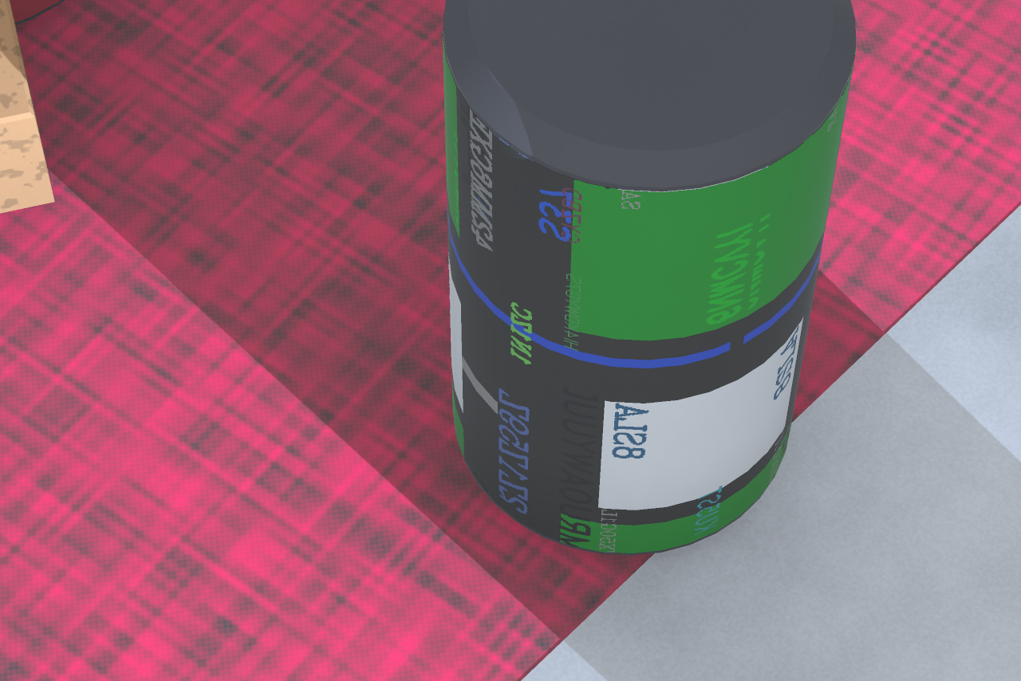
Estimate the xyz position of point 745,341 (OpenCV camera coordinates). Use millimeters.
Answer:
(40, 0, 443)

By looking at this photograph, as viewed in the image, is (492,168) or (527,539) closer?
(492,168)

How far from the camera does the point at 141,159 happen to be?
0.552 metres

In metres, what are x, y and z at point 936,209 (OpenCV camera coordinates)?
(0.089, -0.027, 0.546)

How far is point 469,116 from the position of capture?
411mm

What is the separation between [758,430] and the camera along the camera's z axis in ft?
1.557

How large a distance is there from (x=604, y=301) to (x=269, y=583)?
0.348 feet

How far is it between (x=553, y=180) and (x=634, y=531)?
0.338 ft

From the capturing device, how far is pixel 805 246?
436mm

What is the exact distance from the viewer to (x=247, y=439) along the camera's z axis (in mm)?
513

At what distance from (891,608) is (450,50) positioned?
5.84 inches

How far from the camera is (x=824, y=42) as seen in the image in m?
0.411

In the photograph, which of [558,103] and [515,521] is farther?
[515,521]

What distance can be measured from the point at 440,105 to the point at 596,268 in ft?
0.492

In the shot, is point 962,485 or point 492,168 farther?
point 962,485

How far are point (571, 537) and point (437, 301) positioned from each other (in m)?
0.066

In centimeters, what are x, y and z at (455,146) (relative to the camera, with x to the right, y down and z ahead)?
(-0.9, -3.2, 42.7)

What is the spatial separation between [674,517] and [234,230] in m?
0.119

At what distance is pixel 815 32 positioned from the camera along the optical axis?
41.2cm

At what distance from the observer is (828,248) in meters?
0.540

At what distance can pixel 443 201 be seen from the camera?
546 millimetres
